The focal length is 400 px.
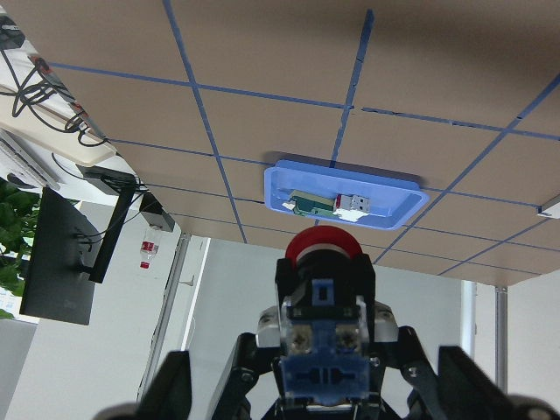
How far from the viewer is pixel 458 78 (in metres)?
0.515

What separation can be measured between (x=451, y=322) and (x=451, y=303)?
10.3cm

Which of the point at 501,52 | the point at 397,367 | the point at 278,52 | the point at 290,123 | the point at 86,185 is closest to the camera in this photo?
the point at 397,367

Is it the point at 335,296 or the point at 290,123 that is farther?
the point at 290,123

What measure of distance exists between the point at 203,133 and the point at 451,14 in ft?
1.562

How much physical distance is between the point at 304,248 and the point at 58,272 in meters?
1.112

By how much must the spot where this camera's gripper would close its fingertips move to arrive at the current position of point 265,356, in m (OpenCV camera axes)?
(-0.020, 0.012, 0.035)

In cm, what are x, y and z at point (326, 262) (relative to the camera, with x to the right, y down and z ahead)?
(1.8, 2.4, 17.4)

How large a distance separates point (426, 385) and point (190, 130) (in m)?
0.668

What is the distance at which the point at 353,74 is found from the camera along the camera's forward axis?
1.781 ft

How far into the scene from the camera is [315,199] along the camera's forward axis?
959 mm

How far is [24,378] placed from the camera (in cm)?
224.4

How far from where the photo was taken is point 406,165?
0.755 m

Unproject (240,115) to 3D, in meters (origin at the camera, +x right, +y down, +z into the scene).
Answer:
(-0.075, -0.156, 0.682)

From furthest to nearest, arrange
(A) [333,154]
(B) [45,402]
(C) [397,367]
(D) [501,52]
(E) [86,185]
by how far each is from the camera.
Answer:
(B) [45,402] → (E) [86,185] → (A) [333,154] → (D) [501,52] → (C) [397,367]

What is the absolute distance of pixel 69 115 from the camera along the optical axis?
2.955ft

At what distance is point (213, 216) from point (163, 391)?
1164 millimetres

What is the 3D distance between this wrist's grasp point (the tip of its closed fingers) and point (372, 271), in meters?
0.045

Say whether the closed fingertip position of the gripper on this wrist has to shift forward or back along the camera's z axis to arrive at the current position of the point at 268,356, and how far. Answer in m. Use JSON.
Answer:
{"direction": "forward", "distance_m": 0.035}

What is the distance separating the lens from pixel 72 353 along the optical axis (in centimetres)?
228.6

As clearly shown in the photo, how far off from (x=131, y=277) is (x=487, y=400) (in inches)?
98.89

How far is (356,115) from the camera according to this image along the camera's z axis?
62.8 cm

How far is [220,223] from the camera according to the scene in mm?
1325

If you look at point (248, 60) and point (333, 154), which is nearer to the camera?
point (248, 60)

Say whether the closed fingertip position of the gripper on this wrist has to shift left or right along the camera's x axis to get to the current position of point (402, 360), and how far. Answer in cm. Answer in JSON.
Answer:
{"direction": "right", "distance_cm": 4.4}

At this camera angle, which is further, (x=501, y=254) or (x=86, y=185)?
(x=86, y=185)

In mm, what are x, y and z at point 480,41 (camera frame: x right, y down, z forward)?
(221, -187, 455)
